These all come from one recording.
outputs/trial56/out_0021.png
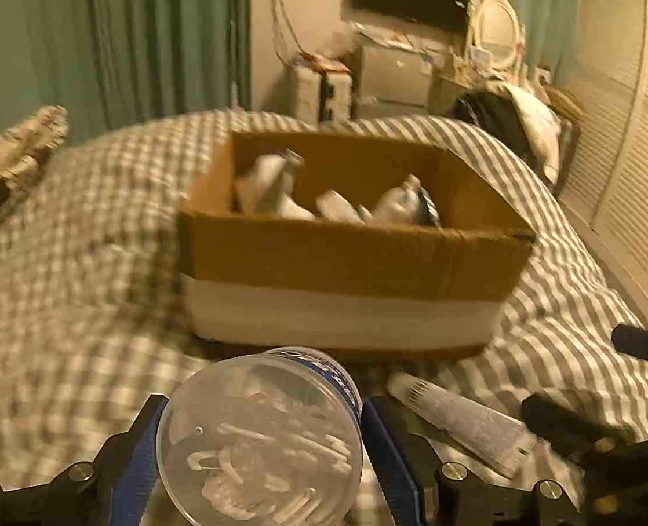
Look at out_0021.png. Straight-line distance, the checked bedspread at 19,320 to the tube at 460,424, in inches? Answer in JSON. {"value_in": 14.5}
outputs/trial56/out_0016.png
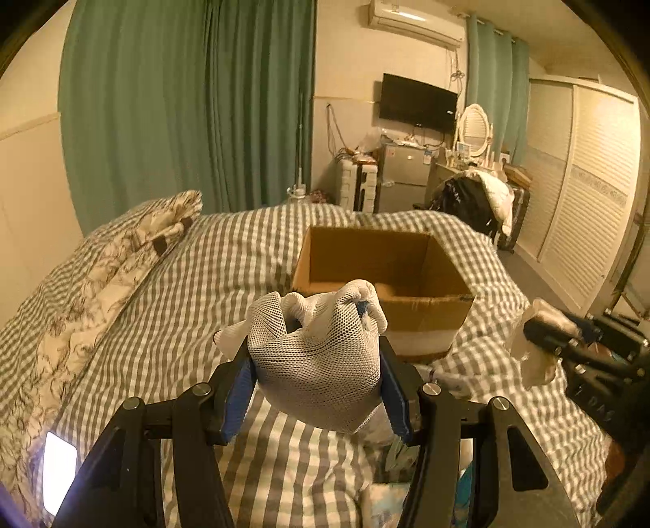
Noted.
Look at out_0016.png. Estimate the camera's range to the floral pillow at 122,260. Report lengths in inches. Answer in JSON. {"value_in": 16.3}
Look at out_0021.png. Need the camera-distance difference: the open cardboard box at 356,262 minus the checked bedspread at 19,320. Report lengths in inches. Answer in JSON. {"value_in": -1.9}
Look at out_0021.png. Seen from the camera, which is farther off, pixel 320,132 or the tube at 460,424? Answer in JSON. {"value": "pixel 320,132"}
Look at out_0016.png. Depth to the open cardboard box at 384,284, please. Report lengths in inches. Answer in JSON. {"value_in": 17.6}
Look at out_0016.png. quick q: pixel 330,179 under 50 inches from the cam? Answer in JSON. {"value": false}
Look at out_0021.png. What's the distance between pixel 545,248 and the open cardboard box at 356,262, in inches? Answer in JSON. {"value_in": 10.7}
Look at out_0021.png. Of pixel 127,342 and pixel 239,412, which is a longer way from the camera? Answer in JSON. {"value": "pixel 127,342"}
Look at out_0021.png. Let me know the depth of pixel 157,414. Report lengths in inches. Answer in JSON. {"value_in": 3.3}
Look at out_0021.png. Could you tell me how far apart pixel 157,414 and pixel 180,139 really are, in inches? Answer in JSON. {"value_in": 15.5}
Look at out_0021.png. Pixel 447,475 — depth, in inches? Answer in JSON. {"value_in": 2.7}
